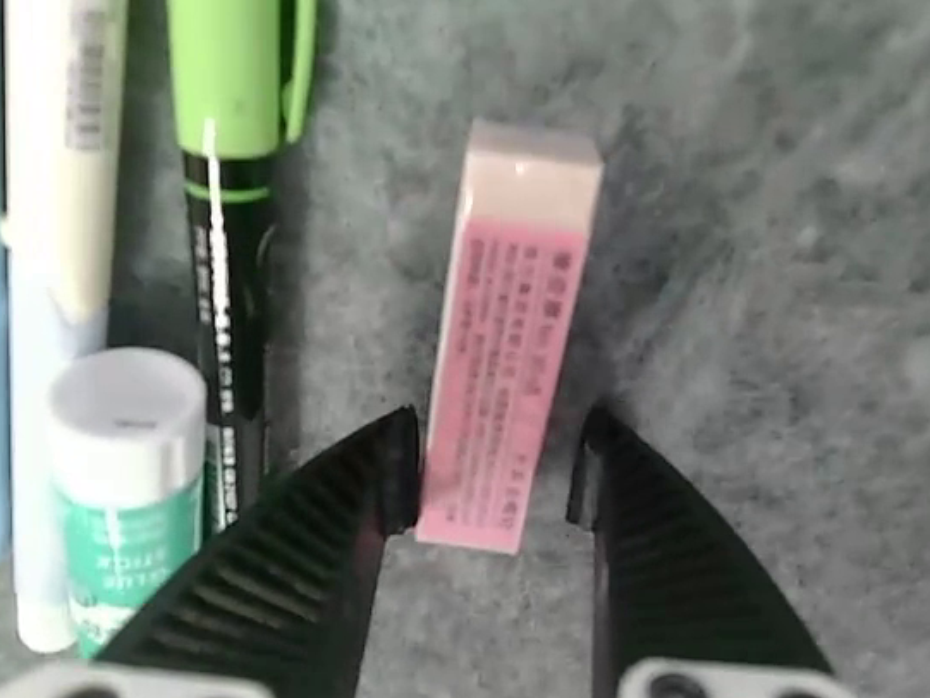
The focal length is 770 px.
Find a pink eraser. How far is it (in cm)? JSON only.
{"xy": [511, 334], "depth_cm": 9.7}
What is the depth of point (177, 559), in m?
0.11
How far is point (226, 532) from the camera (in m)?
0.10
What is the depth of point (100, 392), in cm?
10.2
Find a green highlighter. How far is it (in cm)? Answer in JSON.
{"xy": [234, 23], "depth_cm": 8.7}
